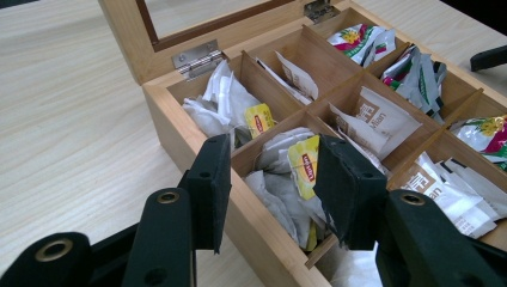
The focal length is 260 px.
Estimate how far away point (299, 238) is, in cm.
15.2
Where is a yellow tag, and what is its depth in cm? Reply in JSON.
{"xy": [303, 152], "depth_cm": 13.5}
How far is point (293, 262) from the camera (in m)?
0.12
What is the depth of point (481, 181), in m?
0.17
